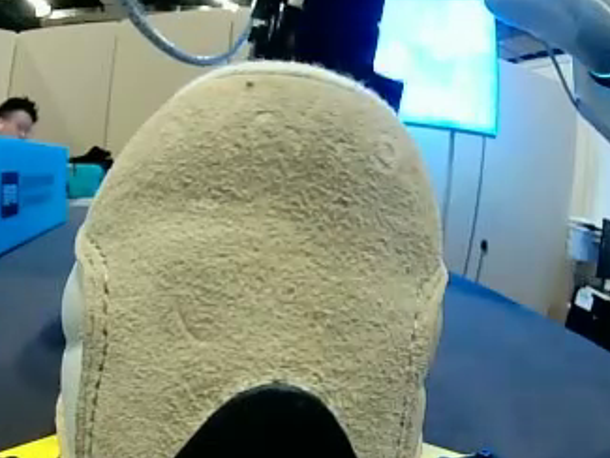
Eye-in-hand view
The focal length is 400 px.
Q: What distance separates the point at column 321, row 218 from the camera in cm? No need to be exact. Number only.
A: 6
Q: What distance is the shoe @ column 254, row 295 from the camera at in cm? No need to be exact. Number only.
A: 6
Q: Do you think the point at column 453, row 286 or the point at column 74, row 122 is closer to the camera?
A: point at column 453, row 286
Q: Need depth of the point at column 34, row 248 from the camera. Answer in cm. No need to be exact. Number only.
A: 42
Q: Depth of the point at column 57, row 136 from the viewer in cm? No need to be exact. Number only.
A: 220
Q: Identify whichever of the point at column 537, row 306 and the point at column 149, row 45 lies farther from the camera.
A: point at column 537, row 306
